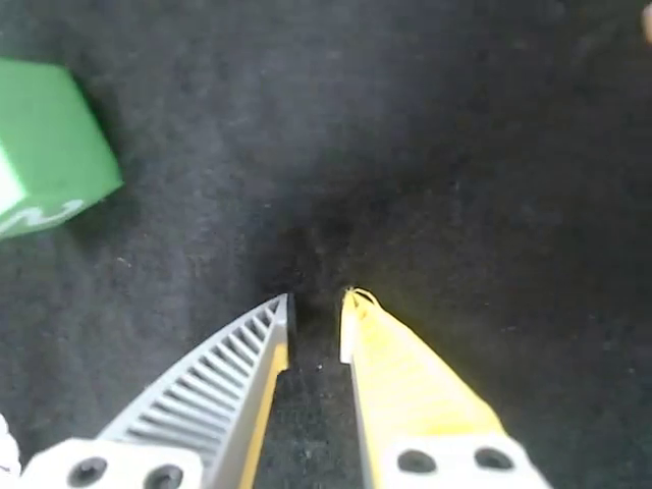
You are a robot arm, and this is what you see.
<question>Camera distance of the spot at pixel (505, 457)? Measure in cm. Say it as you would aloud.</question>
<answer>Eight centimetres.</answer>
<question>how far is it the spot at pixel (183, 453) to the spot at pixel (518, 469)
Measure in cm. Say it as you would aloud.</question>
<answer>Five centimetres.</answer>
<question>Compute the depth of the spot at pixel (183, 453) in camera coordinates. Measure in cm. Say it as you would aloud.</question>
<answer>Seven centimetres.</answer>
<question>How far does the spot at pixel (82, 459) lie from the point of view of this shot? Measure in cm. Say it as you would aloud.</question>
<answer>Seven centimetres.</answer>
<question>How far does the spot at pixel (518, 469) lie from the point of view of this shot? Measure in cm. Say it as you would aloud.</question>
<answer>Seven centimetres.</answer>
